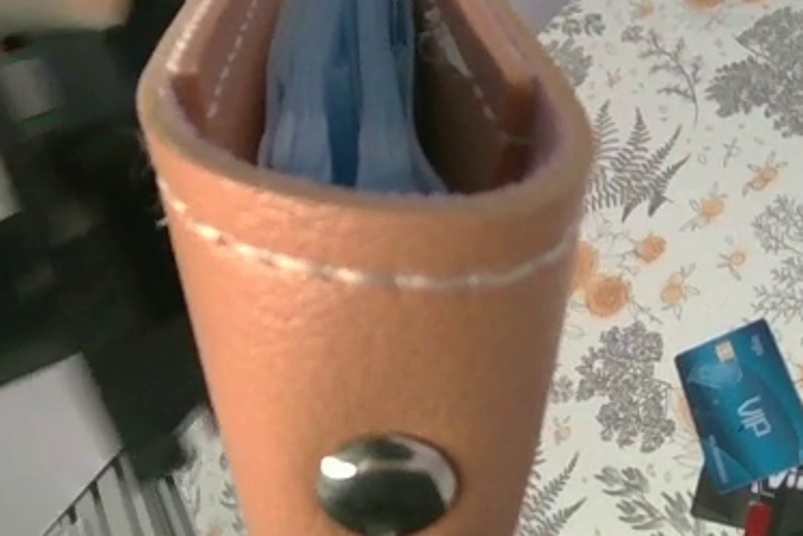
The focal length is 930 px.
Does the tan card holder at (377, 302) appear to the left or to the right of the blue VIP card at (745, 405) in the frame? left
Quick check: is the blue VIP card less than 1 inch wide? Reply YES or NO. NO
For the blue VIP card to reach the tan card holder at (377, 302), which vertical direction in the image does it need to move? up
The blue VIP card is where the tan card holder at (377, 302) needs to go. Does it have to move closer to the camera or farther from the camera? farther
